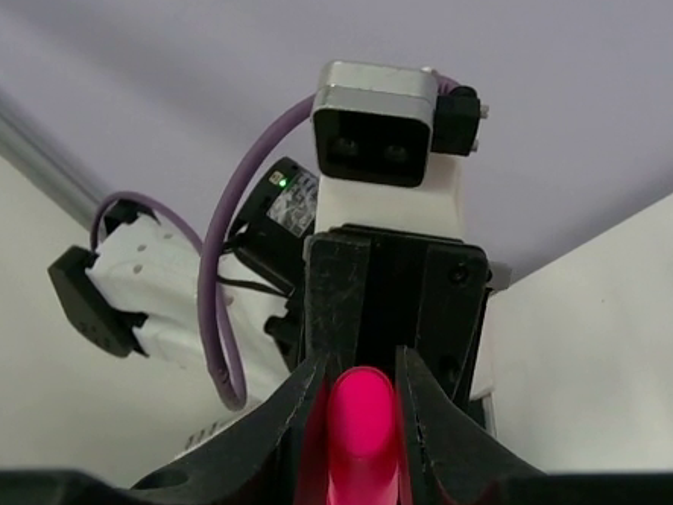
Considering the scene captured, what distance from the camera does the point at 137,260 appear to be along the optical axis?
1.475ft

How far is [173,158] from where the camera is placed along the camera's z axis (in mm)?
718

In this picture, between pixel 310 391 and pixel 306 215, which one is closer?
pixel 310 391

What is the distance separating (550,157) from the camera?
64.0 cm

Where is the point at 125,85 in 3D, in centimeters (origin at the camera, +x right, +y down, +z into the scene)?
(-22.7, -17.9, 67.9)

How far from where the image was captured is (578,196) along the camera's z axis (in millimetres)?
657

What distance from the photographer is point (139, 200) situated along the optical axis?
49.1cm

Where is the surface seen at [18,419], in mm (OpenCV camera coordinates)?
(-510, 269, 990)

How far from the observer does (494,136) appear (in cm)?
63.8

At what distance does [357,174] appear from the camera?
0.230m

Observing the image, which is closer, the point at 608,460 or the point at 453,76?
the point at 608,460

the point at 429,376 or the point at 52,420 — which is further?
the point at 52,420

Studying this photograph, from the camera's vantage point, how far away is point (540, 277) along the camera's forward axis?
65.1 centimetres

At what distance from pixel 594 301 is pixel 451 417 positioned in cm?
52.2

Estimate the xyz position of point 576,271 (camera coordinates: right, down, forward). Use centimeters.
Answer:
(25.3, 2.0, 61.5)

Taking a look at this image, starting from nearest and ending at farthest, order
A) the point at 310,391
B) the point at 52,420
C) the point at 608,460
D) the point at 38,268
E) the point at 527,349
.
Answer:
the point at 310,391 → the point at 608,460 → the point at 527,349 → the point at 38,268 → the point at 52,420

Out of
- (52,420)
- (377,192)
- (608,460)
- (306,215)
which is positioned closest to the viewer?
(377,192)

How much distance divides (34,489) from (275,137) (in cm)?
28.1

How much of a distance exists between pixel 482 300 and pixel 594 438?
31.0 centimetres

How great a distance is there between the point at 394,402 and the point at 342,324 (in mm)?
89

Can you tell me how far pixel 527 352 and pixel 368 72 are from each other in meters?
0.439

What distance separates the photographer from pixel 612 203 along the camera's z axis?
65.3 cm

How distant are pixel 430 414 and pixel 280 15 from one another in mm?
579
